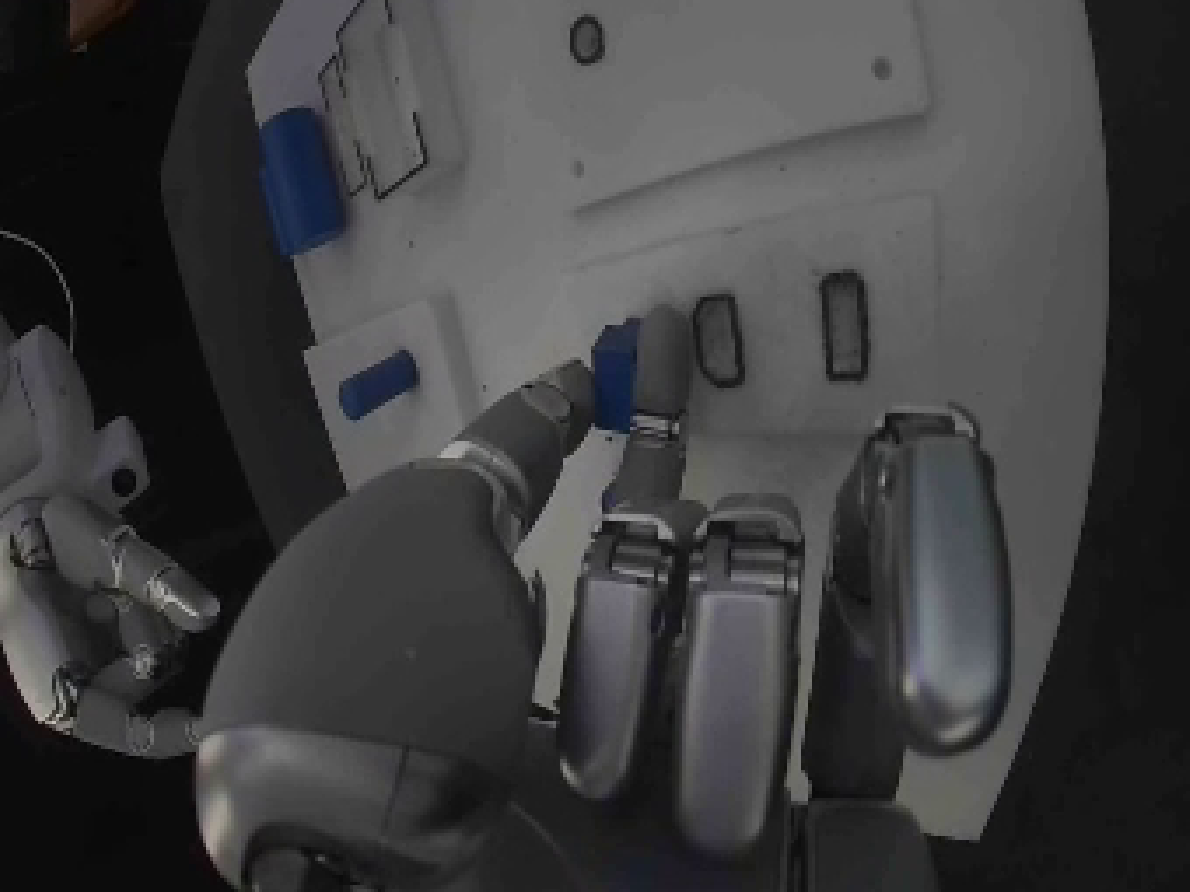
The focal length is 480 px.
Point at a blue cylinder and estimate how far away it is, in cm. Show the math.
Position in the image: (302, 190)
Edges: (280, 112), (317, 247)
Span in pixels = √((317 - 280)² + (247 - 112)²) = 140 px
Physical span ≈ 6.3 cm
Distance from the camera = focal length · physical span / span in pixels = 480 · 6.3 / 140 = 21.6 cm
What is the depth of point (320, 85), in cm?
21.8
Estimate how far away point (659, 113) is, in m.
0.123
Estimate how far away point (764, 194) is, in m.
0.121
